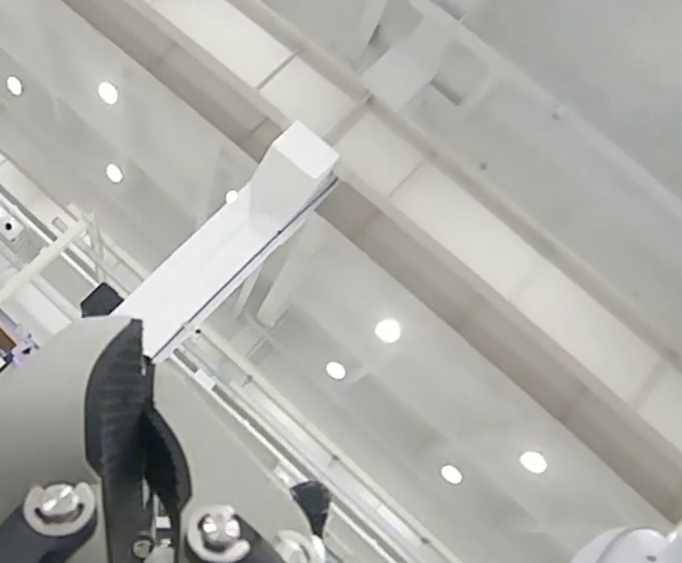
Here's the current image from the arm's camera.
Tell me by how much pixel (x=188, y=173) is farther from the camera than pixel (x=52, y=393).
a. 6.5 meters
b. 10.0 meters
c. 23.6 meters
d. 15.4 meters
a
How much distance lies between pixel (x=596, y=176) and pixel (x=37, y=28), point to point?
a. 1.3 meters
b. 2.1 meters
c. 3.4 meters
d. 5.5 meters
d
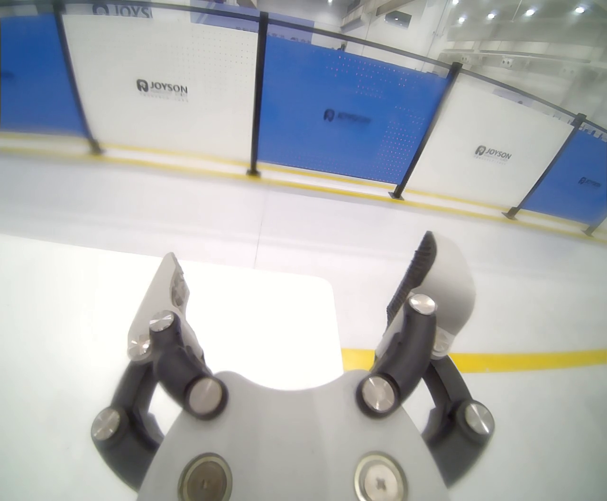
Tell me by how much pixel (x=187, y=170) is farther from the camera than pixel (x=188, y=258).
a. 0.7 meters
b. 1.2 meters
a
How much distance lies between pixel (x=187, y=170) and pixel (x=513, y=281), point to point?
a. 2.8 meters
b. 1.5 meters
a
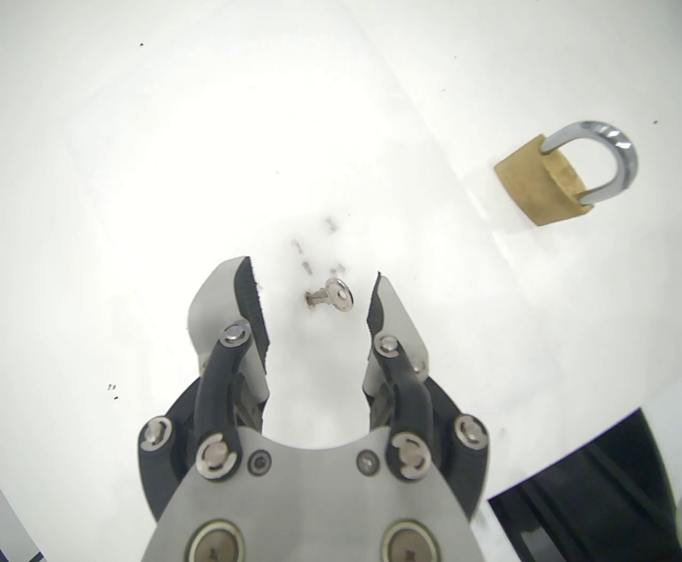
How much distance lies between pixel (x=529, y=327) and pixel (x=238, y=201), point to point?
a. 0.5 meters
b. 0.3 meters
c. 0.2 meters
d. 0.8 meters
c
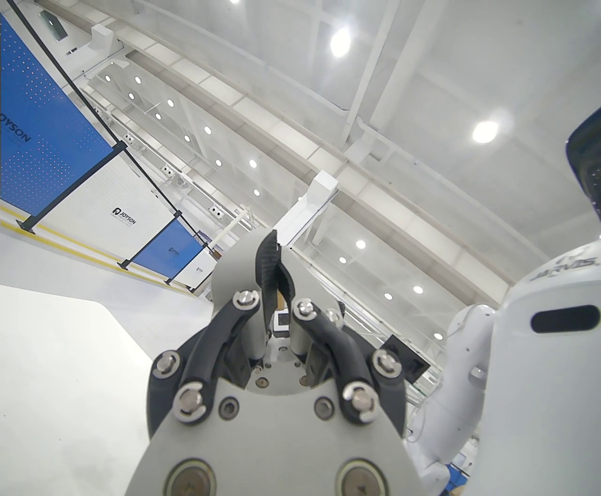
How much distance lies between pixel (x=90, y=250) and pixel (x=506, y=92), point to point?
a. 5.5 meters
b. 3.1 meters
a
